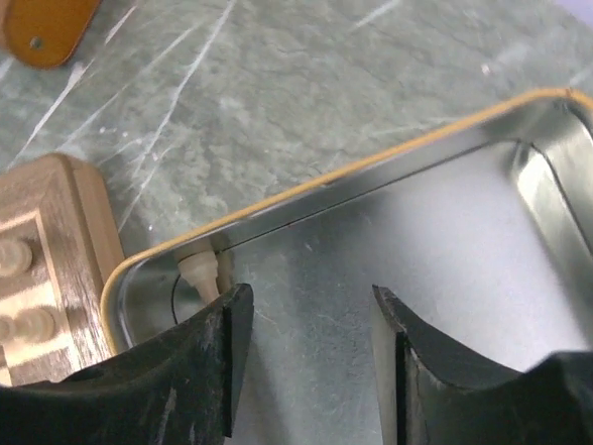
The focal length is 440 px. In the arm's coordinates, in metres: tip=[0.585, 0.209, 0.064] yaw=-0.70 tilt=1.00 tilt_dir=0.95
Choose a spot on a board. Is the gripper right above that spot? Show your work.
Board: at (41, 206)
Spot straight below the gripper: (327, 295)
Gap right in the image ≈ -0.129 m
Gap up in the image ≈ 0.039 m
Image right, in the arm's axes = (cos(yaw), sin(yaw)) = (cos(-0.70), sin(-0.70)) = (0.765, -0.644)
Image up, in the arm's axes = (-sin(yaw), cos(yaw)) = (0.644, 0.765)
Move = gap right × image right + gap up × image up = -0.129 × (0.765, -0.644) + 0.039 × (0.644, 0.765) = (-0.074, 0.113) m
New position = tip + move = (0.585, 0.209) + (-0.074, 0.113) = (0.511, 0.322) m
Distance to move = √((-0.074)² + 0.113²) = 0.135 m
Lined up (within 0.02 m)? 0.135 ≥ 0.02, so no
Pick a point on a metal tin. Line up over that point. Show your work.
Metal tin: at (493, 219)
Spot straight below the gripper: (327, 295)
Gap right in the image ≈ 0.073 m
Gap up in the image ≈ 0.033 m
Image right, in the arm's axes = (cos(yaw), sin(yaw)) = (cos(-0.70), sin(-0.70)) = (0.765, -0.644)
Image up, in the arm's axes = (-sin(yaw), cos(yaw)) = (0.644, 0.765)
Move = gap right × image right + gap up × image up = 0.073 × (0.765, -0.644) + 0.033 × (0.644, 0.765) = (0.077, -0.022) m
New position = tip + move = (0.585, 0.209) + (0.077, -0.022) = (0.662, 0.187) m
Distance to move = √(0.077² + (-0.022)²) = 0.080 m
Lined up before moving (within 0.02 m)? 0.080 ≥ 0.02, so no
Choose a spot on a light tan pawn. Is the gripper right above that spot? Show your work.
Light tan pawn: at (3, 256)
Spot straight below the gripper: (327, 295)
Gap right in the image ≈ -0.136 m
Gap up in the image ≈ 0.015 m
Image right, in the arm's axes = (cos(yaw), sin(yaw)) = (cos(-0.70), sin(-0.70)) = (0.765, -0.644)
Image up, in the arm's axes = (-sin(yaw), cos(yaw)) = (0.644, 0.765)
Move = gap right × image right + gap up × image up = -0.136 × (0.765, -0.644) + 0.015 × (0.644, 0.765) = (-0.094, 0.099) m
New position = tip + move = (0.585, 0.209) + (-0.094, 0.099) = (0.491, 0.308) m
Distance to move = √((-0.094)² + 0.099²) = 0.137 m
Lined up (within 0.02 m)? 0.137 ≥ 0.02, so no
